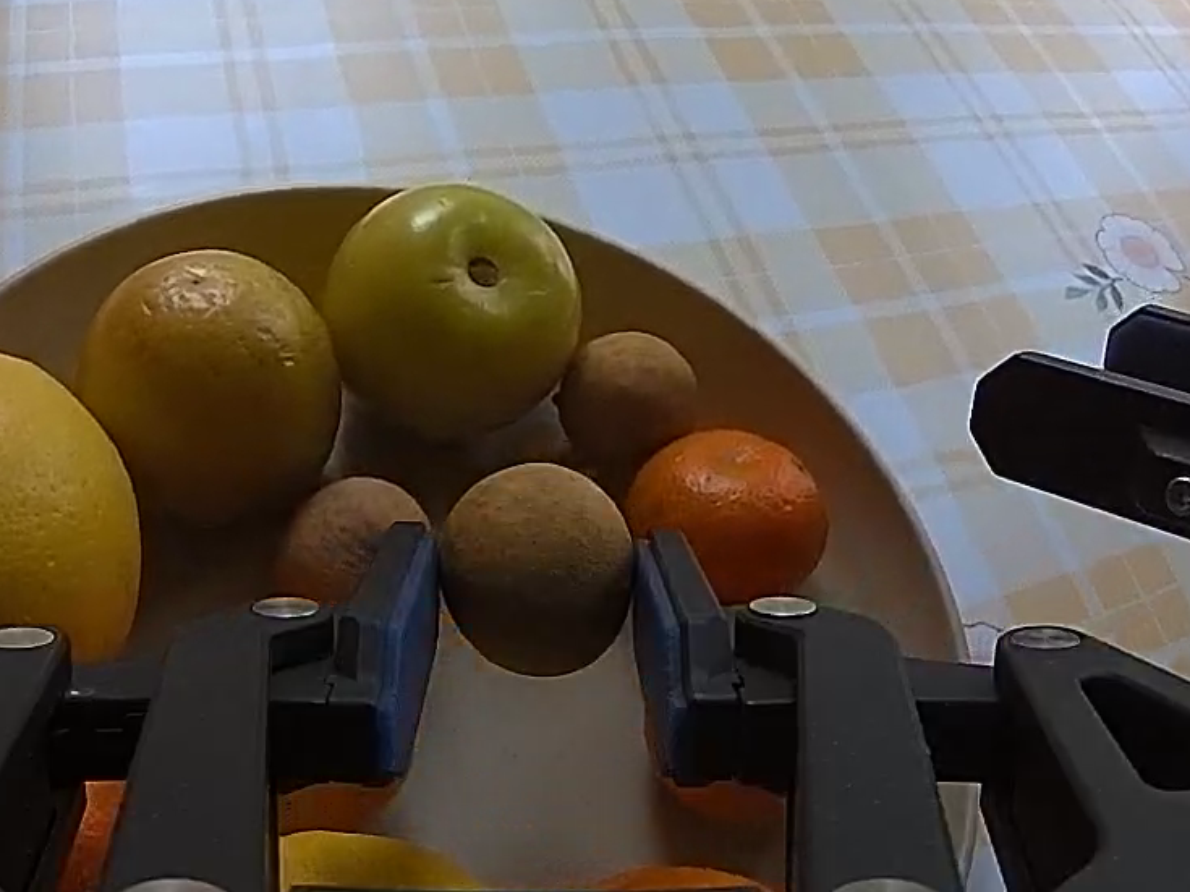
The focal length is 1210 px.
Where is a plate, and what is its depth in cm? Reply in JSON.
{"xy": [528, 784], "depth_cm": 19.0}
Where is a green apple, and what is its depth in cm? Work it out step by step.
Pixel: (447, 308)
Edge pixels: (416, 189), (491, 430)
Apparent span = sqrt((491 - 416)^2 + (430 - 189)^2) = 252 px
True span: about 4.5 cm
Distance = focal length * true span / apparent span = 1210 * 4.5 / 252 = 21.6 cm
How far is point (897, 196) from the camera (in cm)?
31.4
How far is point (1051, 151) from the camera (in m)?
0.342
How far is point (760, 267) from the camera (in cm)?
28.7
